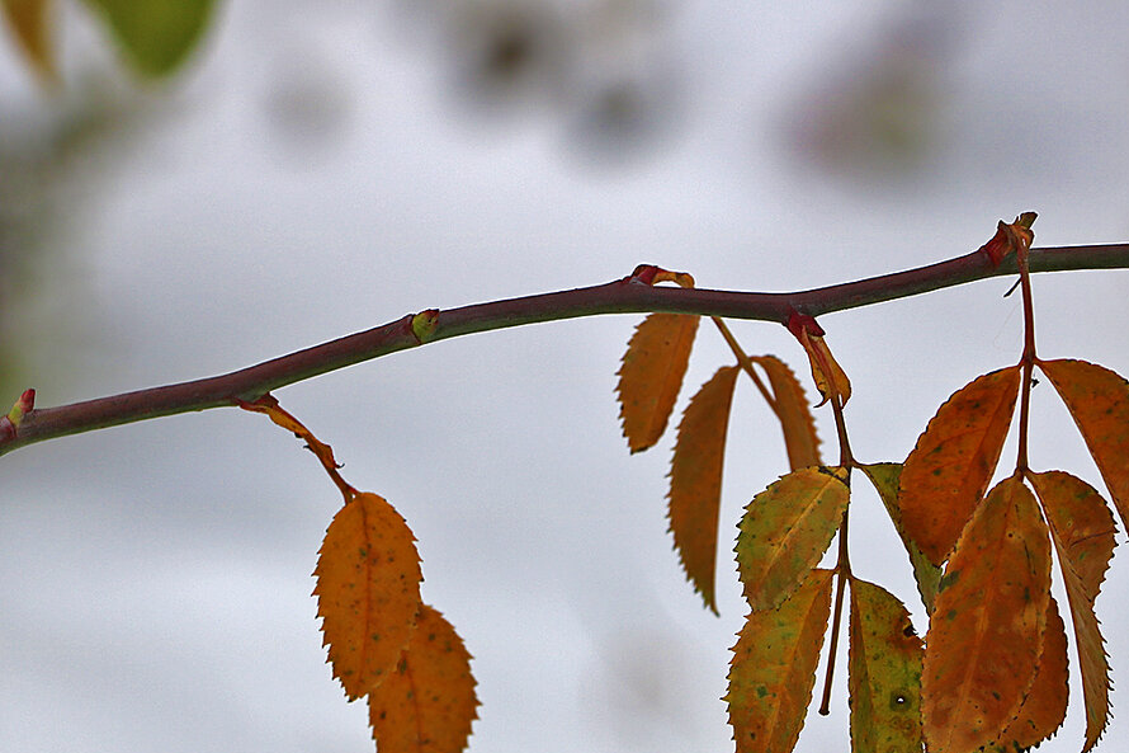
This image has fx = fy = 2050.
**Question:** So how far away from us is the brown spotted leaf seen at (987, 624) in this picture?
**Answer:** about 20.3 centimeters

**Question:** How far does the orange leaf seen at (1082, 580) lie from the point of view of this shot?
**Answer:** about 21.7 centimeters

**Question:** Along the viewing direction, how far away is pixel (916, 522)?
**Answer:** about 21.4 centimeters

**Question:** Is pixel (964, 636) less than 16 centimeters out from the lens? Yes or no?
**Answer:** no

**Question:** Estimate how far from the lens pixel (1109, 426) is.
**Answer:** about 21.7 centimeters

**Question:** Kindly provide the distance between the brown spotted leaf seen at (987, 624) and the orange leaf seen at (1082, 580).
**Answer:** about 1.9 centimeters

